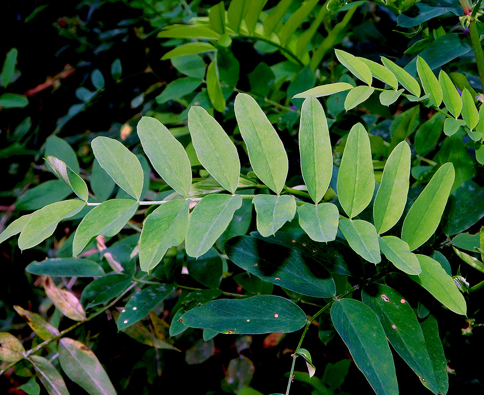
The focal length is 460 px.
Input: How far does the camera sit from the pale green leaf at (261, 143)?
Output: around 11.0 centimetres
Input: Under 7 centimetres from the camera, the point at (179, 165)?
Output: no
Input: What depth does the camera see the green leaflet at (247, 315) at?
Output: around 11.2 centimetres
